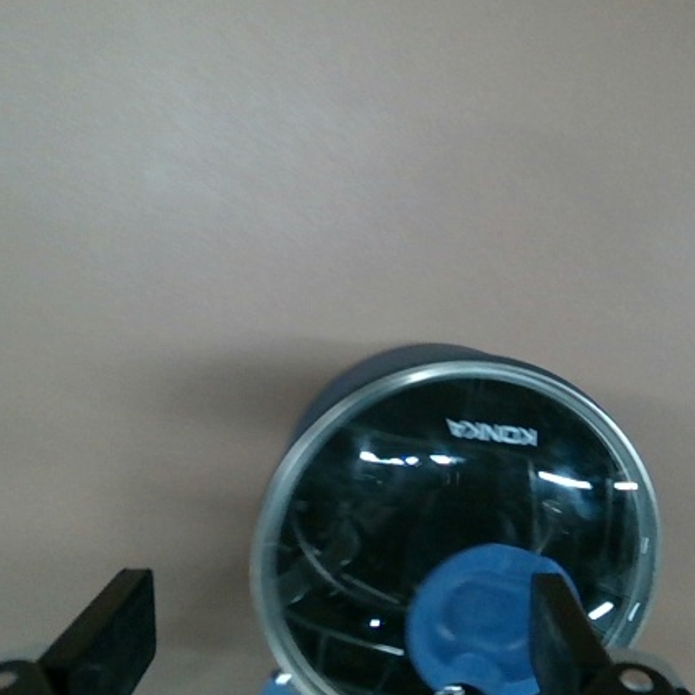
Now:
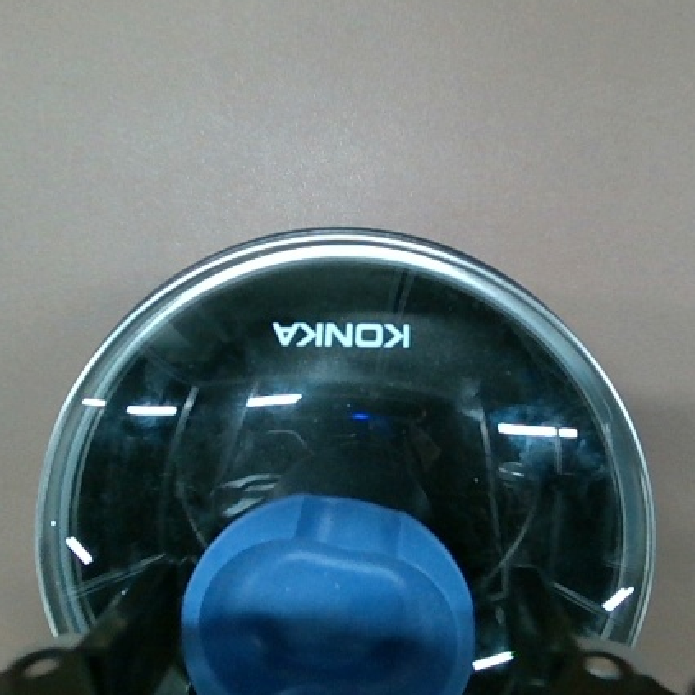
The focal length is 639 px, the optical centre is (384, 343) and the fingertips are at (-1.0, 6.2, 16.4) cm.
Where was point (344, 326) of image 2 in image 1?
[494, 426]
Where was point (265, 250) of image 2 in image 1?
[440, 368]
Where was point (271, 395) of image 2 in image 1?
[444, 467]
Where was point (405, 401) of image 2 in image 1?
[529, 477]
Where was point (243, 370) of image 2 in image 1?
[425, 448]
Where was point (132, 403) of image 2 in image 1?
[339, 461]
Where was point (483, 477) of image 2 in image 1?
[572, 529]
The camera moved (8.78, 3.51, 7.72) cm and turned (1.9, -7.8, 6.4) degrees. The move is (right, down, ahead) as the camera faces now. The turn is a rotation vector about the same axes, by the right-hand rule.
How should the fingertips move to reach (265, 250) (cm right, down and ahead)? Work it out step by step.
In image 1: (440, 368)
Lens distortion: small
Corrected for the turn = (440, 368) rotated by (-1.9, 7.8, -6.4) degrees = (533, 379)
Disparity in x = 533 - 265 = 268 px
Pixels from centre = 533 - 384 = 149 px
Depth = (focal length * move right - pixels from centre * move ahead) / disparity = (639 * 8.78 - 149 * 7.72) / 268 = (5610.42 - 1150.28) / 268 = 4460.14 / 268 = 16.6 cm
Right of the camera = (x - centre x) * depth / focal length = (265 - 384) * 16.6 / 639 = -3.1 cm
Down from the camera = (y - centre y) * depth / focal length = (250 - 343) * 16.6 / 639 = -2.4 cm
Offset = (right, down, depth) - fingertips = (-3.1, -2.4, 16.6) - (-1.0, 6.2, 16.4) = (-2.1, -8.6, 0.2) cm
If I closed now, would that point be between the fingertips? no
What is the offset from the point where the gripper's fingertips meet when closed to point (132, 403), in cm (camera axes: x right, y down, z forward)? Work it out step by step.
In image 1: (339, 461)
Lens distortion: small
Corrected for the turn = (339, 461) rotated by (-1.9, 7.8, -6.4) degrees = (441, 483)
Disparity in x = 441 - 132 = 309 px
Pixels from centre = 441 - 384 = 57 px
Depth = (focal length * move right - pixels from centre * move ahead) / disparity = (639 * 8.78 - 57 * 7.72) / 309 = (5610.42 - 440.04) / 309 = 5170.38 / 309 = 16.7 cm
Right of the camera = (x - centre x) * depth / focal length = (132 - 384) * 16.7 / 639 = -6.6 cm
Down from the camera = (y - centre y) * depth / focal length = (403 - 343) * 16.7 / 639 = 1.6 cm
Offset = (right, down, depth) - fingertips = (-6.6, 1.6, 16.7) - (-1.0, 6.2, 16.4) = (-5.6, -4.6, 0.3) cm
If I closed now, would that point be between the fingertips? no
